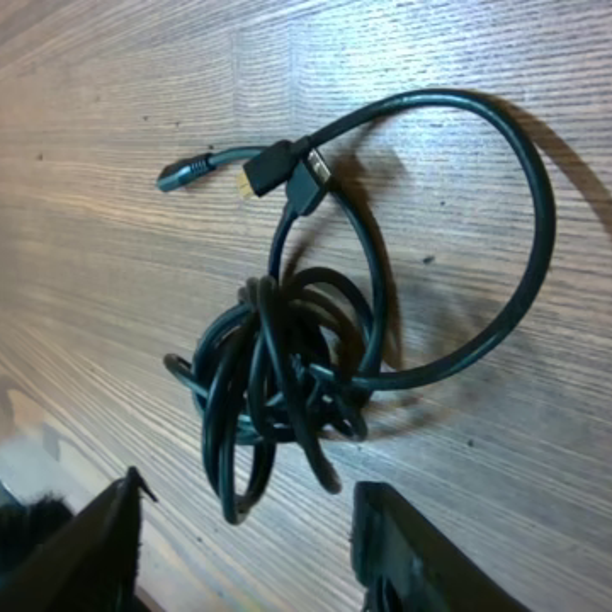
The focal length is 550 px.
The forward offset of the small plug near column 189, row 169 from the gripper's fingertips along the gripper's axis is 213 mm.
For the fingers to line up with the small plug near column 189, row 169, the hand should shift 35 mm to the left.
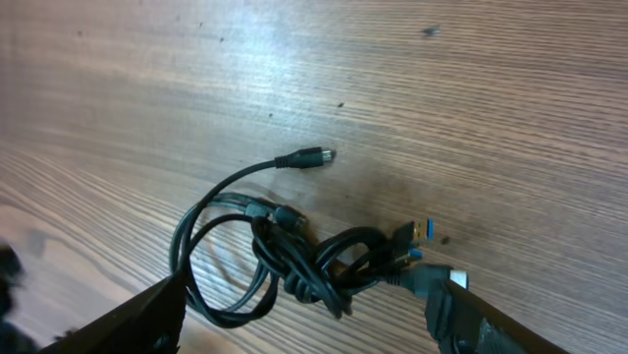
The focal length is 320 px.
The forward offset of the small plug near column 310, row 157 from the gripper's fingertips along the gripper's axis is 170 mm.
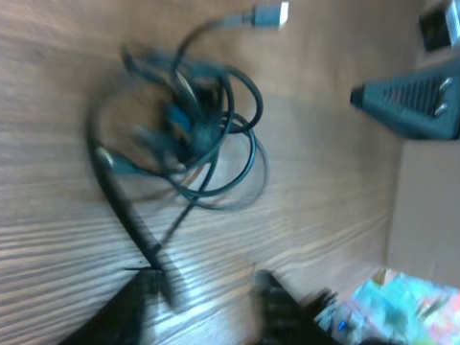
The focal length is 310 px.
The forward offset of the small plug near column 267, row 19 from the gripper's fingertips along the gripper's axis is 322 mm.
